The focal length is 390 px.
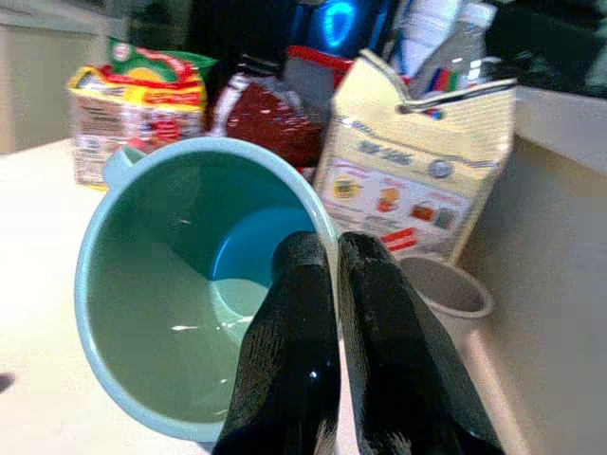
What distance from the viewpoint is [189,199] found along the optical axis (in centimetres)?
13.9

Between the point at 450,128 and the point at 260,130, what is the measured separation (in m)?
0.203

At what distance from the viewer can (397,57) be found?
546 mm

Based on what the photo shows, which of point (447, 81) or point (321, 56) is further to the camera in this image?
point (321, 56)

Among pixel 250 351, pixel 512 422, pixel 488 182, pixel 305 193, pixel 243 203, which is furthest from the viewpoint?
pixel 488 182

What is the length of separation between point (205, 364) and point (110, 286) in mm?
42

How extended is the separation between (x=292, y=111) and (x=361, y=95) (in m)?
0.114

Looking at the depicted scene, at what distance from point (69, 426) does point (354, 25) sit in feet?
1.729

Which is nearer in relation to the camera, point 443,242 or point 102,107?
point 443,242

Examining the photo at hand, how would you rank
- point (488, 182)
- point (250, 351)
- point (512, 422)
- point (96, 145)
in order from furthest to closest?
point (96, 145) > point (488, 182) > point (512, 422) > point (250, 351)

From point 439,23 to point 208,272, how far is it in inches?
20.18

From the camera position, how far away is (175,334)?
0.458 feet

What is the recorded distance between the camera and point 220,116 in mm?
455

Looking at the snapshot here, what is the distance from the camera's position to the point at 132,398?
10.4cm

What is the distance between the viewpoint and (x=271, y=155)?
0.344 feet

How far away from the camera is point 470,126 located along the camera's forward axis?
1.098 feet

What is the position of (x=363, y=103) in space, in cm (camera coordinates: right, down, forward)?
(5.7, -10.7, 34.4)

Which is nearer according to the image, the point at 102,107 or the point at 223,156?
the point at 223,156

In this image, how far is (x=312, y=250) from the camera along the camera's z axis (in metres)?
0.089

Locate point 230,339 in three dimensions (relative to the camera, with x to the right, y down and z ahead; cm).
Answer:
(-2.8, 4.7, 15.2)

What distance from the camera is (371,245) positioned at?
9.0 centimetres

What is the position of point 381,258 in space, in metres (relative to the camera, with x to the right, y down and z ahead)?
(0.018, 0.008, 0.083)

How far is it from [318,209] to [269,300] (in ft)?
0.117
